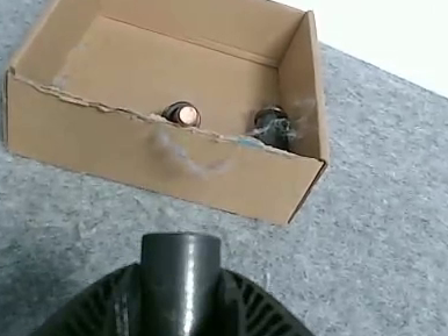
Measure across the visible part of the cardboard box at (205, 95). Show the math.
True span ≈ 14.9 cm
Opposite edges: (27, 38), (326, 135)
Span in pixels = √((326 − 27)² + (135 − 38)²) = 314 px
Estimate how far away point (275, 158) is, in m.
0.24
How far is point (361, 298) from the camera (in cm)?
25.9
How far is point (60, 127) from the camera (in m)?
0.24
